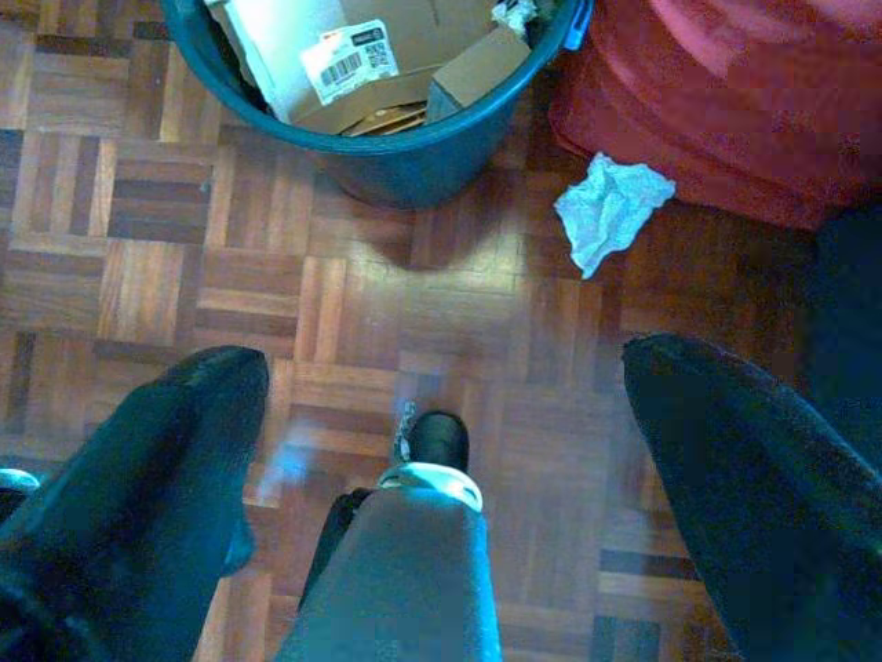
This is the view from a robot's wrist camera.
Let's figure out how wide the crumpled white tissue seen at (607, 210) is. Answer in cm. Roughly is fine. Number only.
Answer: 11
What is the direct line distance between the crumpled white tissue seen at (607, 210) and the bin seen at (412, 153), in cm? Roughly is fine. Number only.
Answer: 29
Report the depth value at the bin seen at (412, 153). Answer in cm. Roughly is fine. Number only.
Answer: 39
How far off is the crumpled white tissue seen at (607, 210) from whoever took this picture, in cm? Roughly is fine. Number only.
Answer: 60
